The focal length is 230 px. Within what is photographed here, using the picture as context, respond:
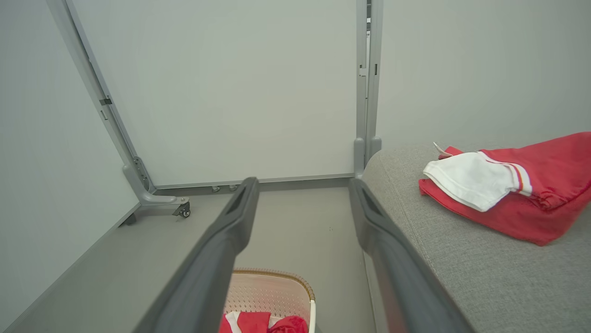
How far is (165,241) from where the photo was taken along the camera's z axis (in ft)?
2.81

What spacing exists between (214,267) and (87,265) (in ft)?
3.58

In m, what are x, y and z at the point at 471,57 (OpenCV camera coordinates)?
(0.587, -0.360, 0.732)

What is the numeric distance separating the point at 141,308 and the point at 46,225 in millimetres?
366

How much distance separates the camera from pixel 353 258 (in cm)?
68.2

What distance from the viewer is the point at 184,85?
0.85 m

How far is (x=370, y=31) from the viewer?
2.394 ft

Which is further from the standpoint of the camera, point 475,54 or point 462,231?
point 475,54

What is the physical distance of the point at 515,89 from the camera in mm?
763

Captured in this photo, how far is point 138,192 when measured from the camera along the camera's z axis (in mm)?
933

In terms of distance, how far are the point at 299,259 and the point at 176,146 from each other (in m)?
0.70

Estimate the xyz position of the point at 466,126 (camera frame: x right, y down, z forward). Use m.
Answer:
(0.645, -0.146, 0.836)

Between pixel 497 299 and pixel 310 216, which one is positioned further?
pixel 310 216

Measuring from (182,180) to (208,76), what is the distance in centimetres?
49.9

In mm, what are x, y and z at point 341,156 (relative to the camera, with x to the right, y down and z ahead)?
(193, -39, 940)

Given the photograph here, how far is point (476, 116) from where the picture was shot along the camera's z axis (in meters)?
0.82

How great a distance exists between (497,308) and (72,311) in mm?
1012

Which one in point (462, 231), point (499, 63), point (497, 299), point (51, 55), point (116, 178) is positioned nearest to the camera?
point (497, 299)

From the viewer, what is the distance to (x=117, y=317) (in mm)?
605

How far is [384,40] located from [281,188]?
2.344ft

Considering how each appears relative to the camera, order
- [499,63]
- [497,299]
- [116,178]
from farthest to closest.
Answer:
[116,178], [499,63], [497,299]

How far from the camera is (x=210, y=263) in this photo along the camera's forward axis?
67 millimetres

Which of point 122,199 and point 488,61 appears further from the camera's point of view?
point 122,199
